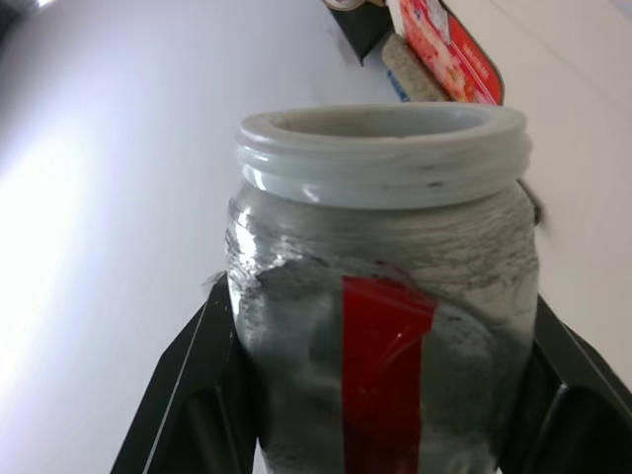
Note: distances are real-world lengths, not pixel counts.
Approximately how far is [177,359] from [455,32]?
1.560ft

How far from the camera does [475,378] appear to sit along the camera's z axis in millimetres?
59

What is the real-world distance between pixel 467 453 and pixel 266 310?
0.04 metres

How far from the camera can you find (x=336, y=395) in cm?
5.9

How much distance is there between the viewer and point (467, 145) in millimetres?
54

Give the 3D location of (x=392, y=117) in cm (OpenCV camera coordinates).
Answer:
(1.6, -2.3, 7.5)

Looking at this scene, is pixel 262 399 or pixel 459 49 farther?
pixel 459 49

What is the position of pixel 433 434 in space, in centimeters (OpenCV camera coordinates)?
(1.9, 3.1, 6.0)

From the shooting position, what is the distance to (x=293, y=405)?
0.205ft

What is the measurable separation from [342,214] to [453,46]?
1.585 ft

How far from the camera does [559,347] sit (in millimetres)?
62

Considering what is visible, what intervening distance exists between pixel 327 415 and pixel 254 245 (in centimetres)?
2.9

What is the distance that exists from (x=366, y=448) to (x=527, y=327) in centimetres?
3.2

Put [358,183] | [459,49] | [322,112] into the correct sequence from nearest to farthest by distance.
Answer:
[358,183]
[322,112]
[459,49]

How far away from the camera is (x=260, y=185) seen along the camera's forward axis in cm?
6.0

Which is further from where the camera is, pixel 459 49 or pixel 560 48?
pixel 459 49

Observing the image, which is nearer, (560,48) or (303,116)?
(303,116)

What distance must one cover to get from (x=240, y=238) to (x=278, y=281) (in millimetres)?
10

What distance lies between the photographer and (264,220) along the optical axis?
0.197ft

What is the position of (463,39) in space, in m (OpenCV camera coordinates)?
(0.165, -0.213, 0.414)

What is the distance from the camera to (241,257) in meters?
0.06

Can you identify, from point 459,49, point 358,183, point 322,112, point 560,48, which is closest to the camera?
point 358,183

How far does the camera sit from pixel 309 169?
5.6 cm
